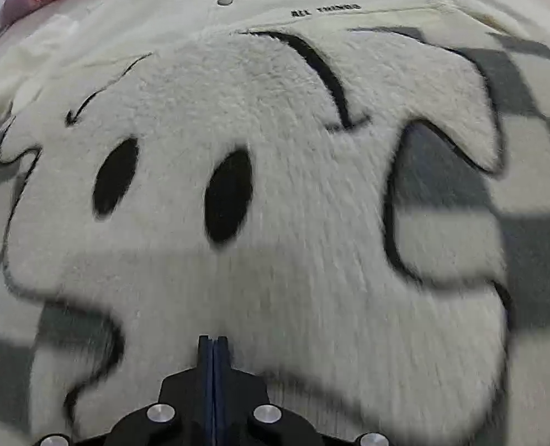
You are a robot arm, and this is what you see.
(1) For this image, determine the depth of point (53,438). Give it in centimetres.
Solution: 5.4 cm
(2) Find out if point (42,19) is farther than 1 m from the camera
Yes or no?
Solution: no
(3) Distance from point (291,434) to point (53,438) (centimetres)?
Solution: 5.6 cm
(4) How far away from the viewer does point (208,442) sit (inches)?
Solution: 2.6 in
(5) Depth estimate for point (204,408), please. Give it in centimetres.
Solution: 7.6 cm
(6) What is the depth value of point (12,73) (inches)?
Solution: 11.6 in
